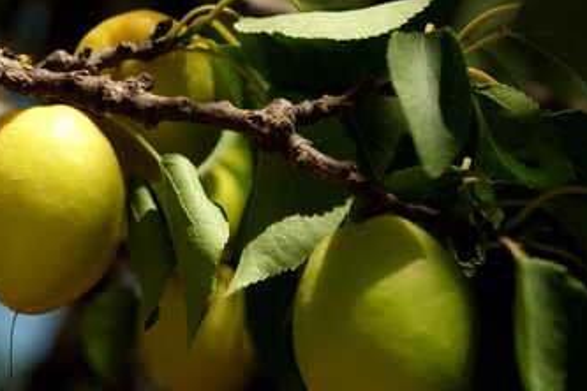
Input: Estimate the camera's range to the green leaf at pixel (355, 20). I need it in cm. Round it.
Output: Approx. 34cm
